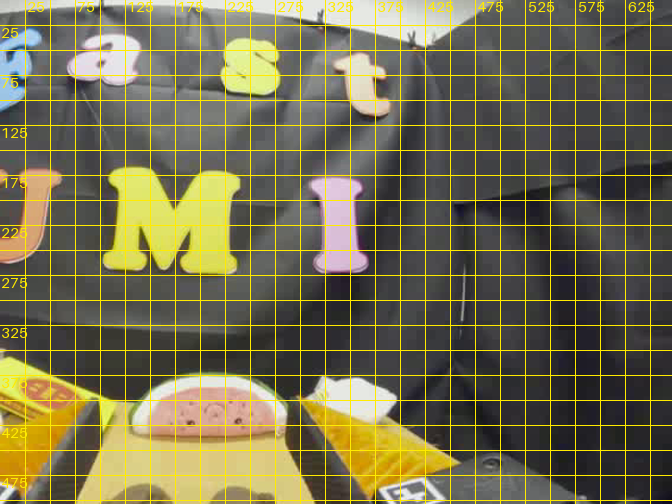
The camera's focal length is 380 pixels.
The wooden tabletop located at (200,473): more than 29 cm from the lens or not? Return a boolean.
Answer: True
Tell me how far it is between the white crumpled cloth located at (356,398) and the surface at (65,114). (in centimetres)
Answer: ~112.8 cm.
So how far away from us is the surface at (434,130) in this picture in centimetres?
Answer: ~124.3 cm.
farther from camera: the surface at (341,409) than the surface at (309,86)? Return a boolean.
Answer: False
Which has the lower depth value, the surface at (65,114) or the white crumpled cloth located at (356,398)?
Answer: The white crumpled cloth located at (356,398).
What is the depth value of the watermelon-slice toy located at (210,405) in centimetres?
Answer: ~60.2 cm.
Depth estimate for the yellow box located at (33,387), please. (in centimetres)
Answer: ~49.3 cm.
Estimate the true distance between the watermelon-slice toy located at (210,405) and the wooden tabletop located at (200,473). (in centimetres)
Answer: ~15.7 cm.
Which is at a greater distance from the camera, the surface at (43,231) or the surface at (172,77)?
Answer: The surface at (172,77).
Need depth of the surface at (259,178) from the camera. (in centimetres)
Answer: ~102.6 cm.
